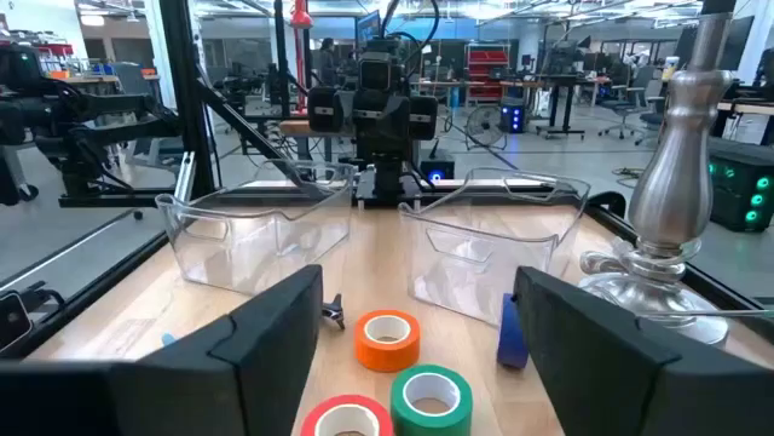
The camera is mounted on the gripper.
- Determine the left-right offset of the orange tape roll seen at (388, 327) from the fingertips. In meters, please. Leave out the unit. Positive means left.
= +0.008
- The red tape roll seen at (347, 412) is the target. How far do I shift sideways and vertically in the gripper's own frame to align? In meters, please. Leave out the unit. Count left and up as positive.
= +0.037, -0.170
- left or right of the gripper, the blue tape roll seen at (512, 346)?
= right
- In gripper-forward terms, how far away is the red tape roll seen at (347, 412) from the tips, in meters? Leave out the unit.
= 0.115
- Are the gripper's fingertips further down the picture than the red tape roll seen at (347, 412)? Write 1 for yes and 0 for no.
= 0
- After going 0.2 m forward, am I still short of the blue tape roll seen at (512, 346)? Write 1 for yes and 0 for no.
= 0
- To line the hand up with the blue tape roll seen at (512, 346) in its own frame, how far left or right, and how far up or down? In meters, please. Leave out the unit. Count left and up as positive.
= -0.095, -0.160
